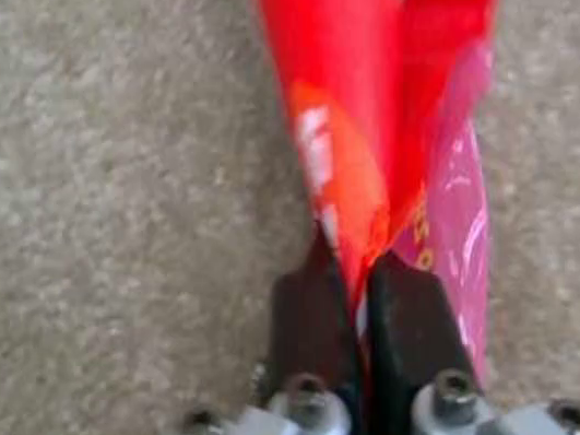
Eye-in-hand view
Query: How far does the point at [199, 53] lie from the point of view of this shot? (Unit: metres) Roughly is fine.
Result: 0.19
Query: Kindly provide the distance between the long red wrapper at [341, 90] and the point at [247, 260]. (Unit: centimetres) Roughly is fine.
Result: 6
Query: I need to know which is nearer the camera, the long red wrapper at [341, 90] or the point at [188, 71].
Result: long red wrapper at [341, 90]
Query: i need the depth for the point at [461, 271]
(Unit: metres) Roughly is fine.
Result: 0.15
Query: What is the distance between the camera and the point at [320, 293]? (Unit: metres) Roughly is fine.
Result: 0.11
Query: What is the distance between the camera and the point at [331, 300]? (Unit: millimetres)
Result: 112
